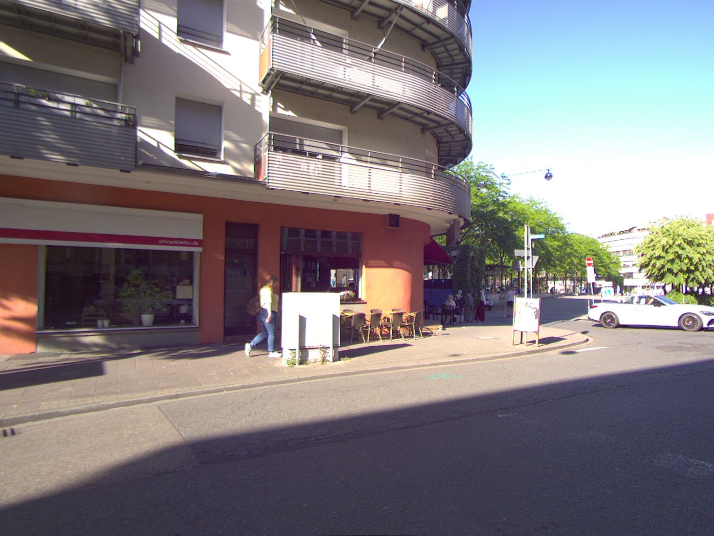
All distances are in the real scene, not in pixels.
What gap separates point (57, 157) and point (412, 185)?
8.50 metres

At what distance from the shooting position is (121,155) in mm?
9361

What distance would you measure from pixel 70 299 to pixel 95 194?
21.7ft

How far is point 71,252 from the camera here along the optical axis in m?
15.3

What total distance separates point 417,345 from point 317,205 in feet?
16.2

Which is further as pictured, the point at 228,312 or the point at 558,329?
the point at 558,329

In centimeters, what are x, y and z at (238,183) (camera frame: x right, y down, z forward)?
(-288, -197, 1079)

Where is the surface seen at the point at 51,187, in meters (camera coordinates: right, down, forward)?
(-6.78, -1.71, 10.00)

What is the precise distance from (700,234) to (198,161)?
38.4 m

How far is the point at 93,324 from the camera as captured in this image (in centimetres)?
1204

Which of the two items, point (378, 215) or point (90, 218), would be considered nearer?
point (90, 218)

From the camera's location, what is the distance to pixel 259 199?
12201 mm

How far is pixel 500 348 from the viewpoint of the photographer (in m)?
10.8

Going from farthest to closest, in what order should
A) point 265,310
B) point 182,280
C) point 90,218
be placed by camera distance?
point 182,280 > point 90,218 > point 265,310

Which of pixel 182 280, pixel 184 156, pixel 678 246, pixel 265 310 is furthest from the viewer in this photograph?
pixel 678 246

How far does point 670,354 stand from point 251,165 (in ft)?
36.8

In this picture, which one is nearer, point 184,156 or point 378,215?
point 184,156

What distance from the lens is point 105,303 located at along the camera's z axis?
1224 cm

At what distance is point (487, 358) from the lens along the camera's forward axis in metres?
9.79

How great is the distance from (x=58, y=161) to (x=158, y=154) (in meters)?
2.21

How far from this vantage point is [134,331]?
420 inches

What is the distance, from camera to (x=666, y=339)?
42.4 feet

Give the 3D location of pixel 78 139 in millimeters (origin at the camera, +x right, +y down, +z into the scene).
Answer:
(-5559, -2467, 9002)
